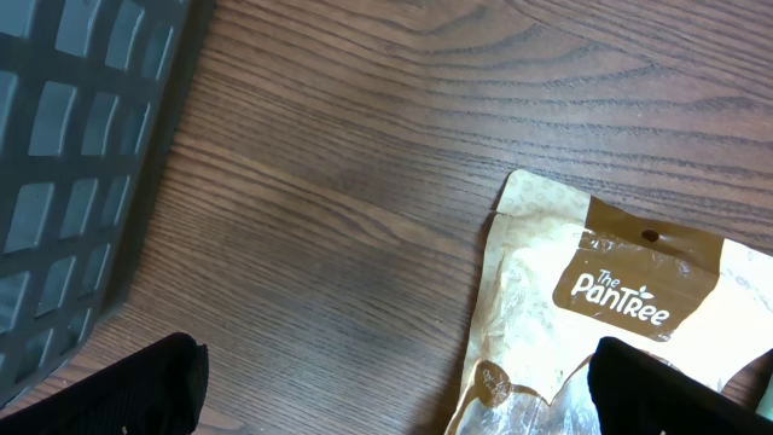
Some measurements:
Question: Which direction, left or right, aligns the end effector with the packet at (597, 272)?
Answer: Right.

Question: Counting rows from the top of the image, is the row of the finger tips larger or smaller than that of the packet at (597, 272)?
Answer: The row number is larger for the finger tips.

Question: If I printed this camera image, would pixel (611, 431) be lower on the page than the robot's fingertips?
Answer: Yes.

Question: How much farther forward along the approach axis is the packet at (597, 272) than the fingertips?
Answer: 3.8 inches from the fingertips.

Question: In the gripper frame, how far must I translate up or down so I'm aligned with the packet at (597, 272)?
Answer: It's 1.6 inches down in the gripper's frame.

